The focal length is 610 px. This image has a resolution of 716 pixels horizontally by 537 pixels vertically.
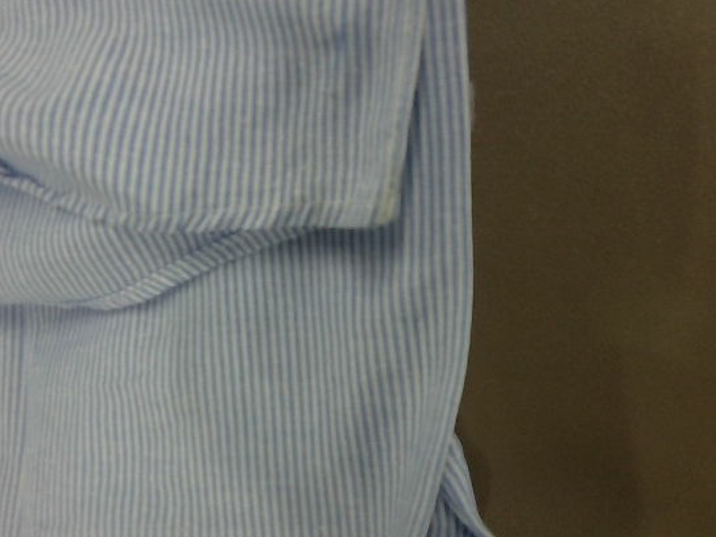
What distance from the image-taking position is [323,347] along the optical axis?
0.168 meters

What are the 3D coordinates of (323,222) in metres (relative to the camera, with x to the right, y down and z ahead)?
(-0.009, -0.012, 0.159)

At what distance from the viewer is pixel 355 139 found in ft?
0.518

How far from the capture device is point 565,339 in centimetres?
16.1

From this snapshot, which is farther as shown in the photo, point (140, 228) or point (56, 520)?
point (56, 520)

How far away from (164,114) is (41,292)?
0.215ft

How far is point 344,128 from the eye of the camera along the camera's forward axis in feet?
0.519

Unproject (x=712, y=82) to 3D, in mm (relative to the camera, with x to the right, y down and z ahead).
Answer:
(82, -43, 143)

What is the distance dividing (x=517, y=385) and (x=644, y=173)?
0.063 meters

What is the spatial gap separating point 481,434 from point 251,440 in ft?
0.211

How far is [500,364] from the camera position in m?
0.167

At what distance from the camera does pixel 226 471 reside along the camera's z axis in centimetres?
17.1

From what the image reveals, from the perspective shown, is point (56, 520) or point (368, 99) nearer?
point (368, 99)

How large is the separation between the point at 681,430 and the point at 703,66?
0.290ft

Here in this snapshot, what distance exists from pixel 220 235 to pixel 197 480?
71 mm

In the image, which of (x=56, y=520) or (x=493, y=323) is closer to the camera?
(x=493, y=323)

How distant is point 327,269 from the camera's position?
0.550ft

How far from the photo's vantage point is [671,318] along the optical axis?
0.153 meters

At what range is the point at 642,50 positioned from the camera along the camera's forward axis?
14.6cm

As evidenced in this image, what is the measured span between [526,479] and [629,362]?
43 mm

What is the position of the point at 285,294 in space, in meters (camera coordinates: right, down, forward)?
(-0.020, 0.007, 0.170)
